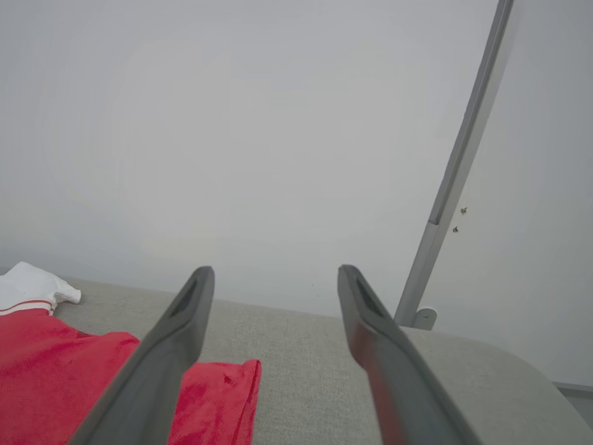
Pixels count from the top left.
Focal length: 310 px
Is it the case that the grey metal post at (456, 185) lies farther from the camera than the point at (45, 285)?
yep
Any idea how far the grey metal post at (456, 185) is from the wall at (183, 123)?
about 0.476 m
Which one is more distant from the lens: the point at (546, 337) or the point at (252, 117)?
the point at (546, 337)
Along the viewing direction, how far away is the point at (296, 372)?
about 0.320 m
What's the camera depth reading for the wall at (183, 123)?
about 0.483 m
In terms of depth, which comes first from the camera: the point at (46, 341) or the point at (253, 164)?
the point at (46, 341)
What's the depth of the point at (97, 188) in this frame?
about 0.519 m
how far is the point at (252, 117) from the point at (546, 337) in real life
about 0.755 m
